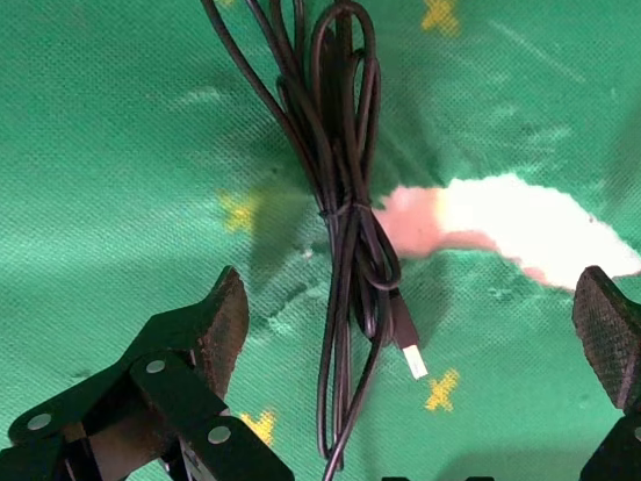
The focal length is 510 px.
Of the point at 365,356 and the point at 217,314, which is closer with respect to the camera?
the point at 217,314

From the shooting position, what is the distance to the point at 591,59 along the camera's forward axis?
0.17 metres

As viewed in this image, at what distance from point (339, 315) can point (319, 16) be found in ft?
0.30

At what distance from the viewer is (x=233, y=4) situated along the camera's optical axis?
0.16m

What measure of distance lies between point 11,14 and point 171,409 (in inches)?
5.26

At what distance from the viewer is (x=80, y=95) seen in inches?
6.38

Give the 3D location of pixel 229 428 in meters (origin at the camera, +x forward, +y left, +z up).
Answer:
(0.085, 0.015, -0.031)

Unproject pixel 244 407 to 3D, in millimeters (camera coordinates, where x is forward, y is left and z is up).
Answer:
(178, 26, -58)

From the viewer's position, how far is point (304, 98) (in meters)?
0.15

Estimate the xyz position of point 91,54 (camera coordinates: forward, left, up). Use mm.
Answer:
(161, 68, 56)

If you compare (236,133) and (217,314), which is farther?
(236,133)

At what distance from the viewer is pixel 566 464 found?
0.605ft

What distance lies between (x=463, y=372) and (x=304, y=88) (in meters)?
0.11

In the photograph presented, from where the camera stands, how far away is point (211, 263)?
0.17m

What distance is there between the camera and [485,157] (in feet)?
0.55

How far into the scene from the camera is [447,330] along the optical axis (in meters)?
0.18

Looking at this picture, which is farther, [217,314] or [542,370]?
[542,370]

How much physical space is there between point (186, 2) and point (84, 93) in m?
0.04

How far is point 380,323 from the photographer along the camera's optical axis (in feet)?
0.55

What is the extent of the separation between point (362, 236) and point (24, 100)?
10.9 cm

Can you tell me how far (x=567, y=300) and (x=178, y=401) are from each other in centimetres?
14.2
